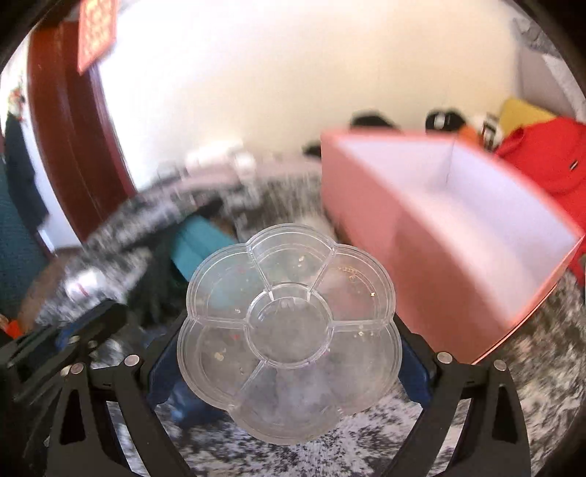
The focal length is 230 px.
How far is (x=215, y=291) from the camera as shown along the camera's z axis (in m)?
0.10

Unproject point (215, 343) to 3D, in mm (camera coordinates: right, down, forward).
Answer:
(-30, 39, 85)

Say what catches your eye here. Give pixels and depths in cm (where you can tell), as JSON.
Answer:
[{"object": "clear flower-shaped compartment tray", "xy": [289, 319]}, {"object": "open pink box", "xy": [439, 257], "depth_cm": 13.0}]

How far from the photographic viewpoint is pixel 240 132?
674mm

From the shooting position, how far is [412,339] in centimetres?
7.9

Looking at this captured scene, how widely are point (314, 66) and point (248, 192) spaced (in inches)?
17.57

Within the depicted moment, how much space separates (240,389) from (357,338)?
0.05 m

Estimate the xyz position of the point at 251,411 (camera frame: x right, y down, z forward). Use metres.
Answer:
(-0.015, 0.066, 0.074)

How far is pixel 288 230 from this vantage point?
10.3 cm

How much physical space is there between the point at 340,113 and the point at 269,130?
23.3cm

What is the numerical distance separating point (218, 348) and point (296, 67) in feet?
2.38

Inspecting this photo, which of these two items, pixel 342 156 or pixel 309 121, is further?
pixel 309 121

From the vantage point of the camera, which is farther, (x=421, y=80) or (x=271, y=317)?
(x=421, y=80)

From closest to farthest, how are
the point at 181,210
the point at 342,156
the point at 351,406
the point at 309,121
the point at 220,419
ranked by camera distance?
the point at 351,406 < the point at 220,419 < the point at 342,156 < the point at 181,210 < the point at 309,121

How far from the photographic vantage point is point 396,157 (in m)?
0.36

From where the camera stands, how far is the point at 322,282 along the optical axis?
9.6cm

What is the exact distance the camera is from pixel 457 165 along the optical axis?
0.35 m

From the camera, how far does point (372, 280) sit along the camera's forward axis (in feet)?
0.31
